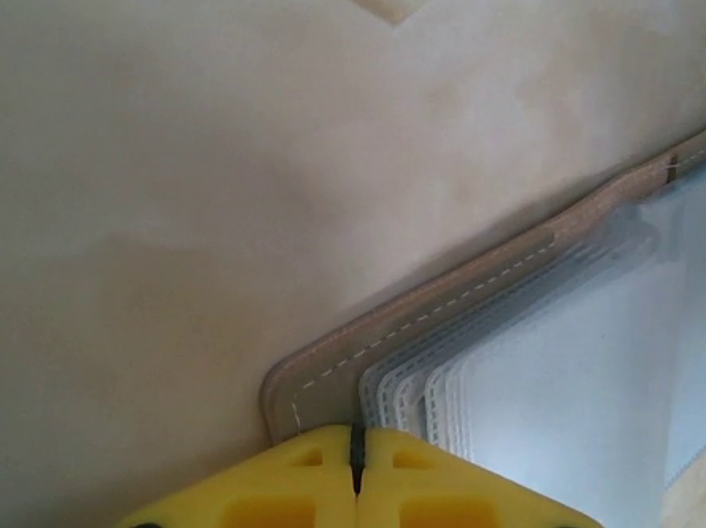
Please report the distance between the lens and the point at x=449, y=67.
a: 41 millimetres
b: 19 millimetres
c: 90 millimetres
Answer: c
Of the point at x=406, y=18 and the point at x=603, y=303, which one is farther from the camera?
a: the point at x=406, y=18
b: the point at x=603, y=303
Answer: b
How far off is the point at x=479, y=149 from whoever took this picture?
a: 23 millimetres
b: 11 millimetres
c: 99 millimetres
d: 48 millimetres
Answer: c
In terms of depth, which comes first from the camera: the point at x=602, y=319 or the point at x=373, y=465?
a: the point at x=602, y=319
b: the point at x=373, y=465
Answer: b
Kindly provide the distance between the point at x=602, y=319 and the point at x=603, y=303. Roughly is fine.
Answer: 3 millimetres
